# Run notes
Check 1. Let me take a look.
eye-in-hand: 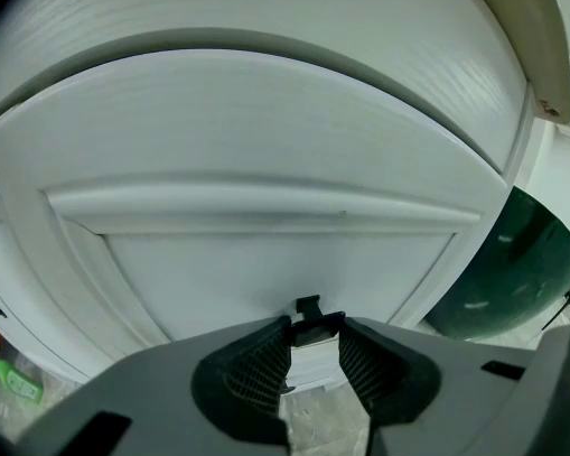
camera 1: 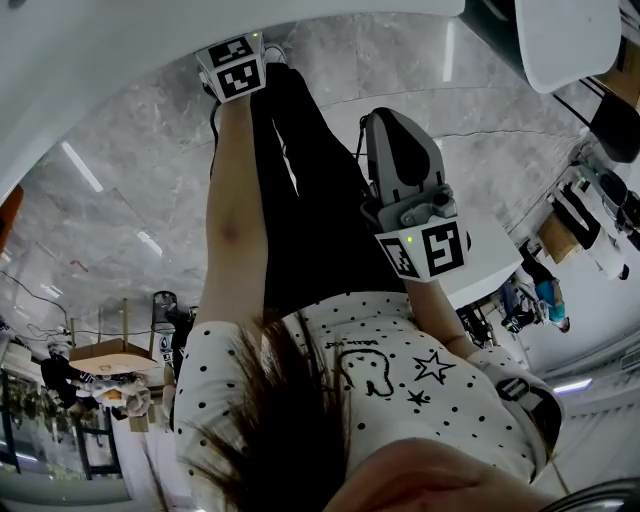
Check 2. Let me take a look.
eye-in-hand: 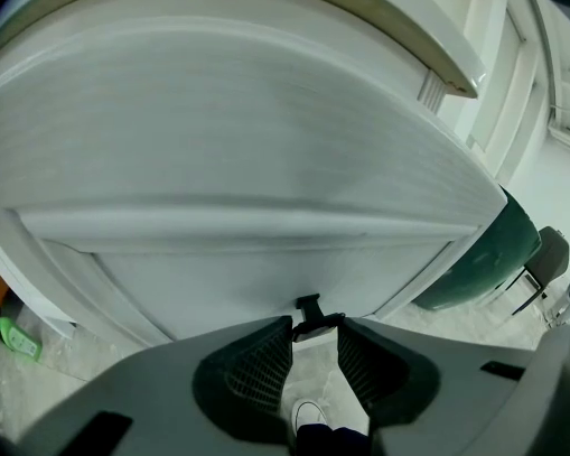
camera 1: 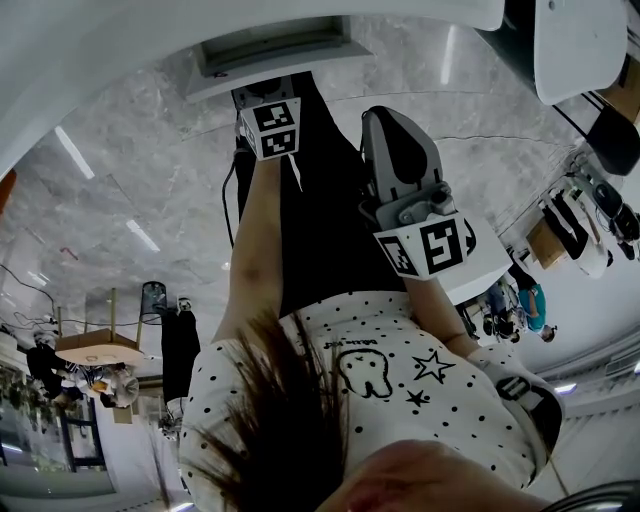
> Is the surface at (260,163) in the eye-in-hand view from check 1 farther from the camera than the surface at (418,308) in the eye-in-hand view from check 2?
no
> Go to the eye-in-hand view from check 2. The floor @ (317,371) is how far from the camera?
about 0.434 meters
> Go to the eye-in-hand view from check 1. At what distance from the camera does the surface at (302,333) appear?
about 0.088 meters
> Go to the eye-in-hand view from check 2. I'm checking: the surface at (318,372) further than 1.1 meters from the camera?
no
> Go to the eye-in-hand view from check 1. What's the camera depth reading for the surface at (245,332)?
about 0.072 meters
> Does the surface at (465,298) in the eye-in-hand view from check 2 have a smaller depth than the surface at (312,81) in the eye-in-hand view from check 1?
no
